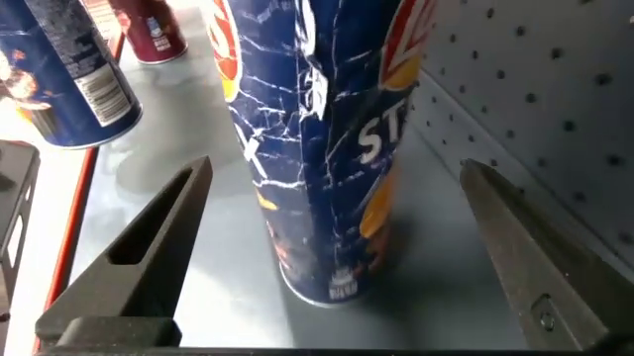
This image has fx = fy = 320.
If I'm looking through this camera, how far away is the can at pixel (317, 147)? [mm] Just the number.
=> 100
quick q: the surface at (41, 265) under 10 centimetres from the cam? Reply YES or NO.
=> NO
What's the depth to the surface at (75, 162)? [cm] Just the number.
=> 30.4
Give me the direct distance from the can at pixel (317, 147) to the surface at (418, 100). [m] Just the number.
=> 0.220
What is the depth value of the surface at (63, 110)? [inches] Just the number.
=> 8.1
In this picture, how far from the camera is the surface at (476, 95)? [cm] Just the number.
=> 21.7
